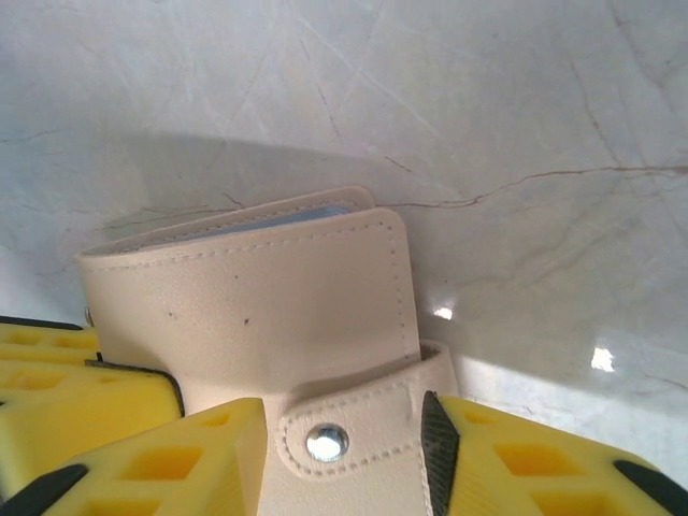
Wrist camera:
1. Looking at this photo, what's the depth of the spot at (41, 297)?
16.9 centimeters or so.
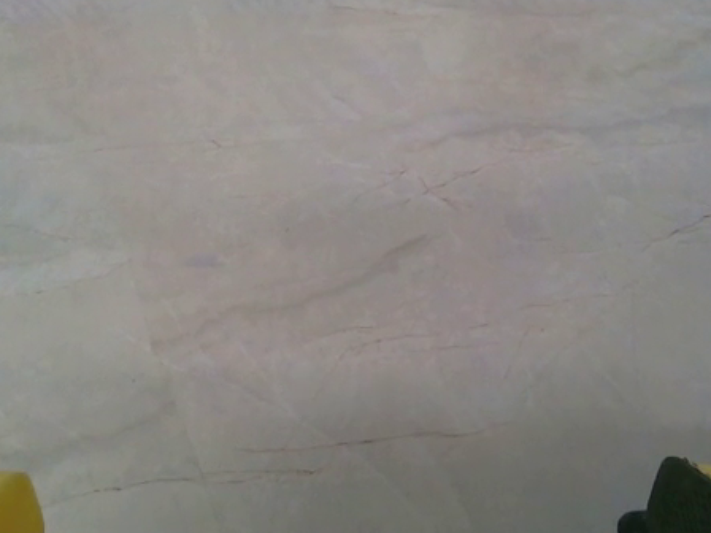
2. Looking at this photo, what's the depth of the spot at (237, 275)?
20.6 centimeters or so.
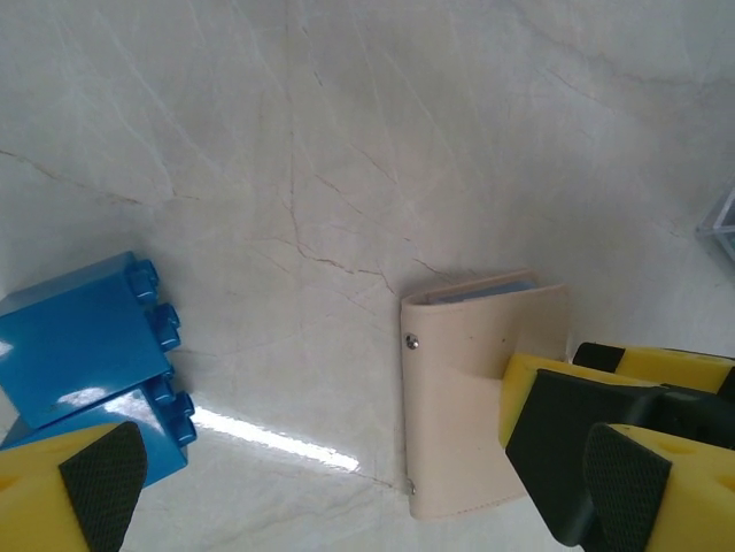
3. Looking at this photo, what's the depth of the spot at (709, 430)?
12.1 centimeters or so.
